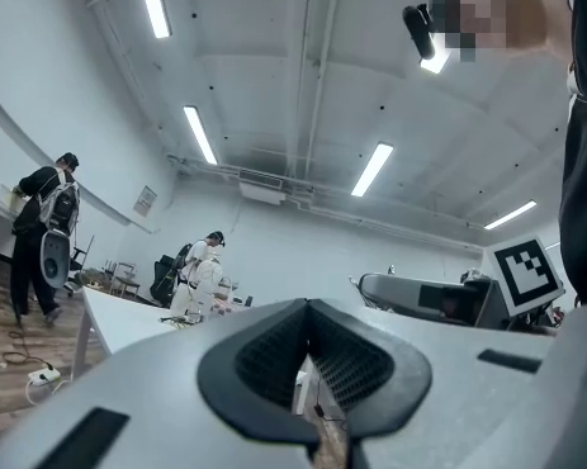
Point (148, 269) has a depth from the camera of 3.66 meters.
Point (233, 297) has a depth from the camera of 2.78 meters.
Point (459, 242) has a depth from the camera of 3.42 meters.
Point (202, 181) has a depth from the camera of 4.28 meters.
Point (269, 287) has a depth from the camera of 3.72 meters.
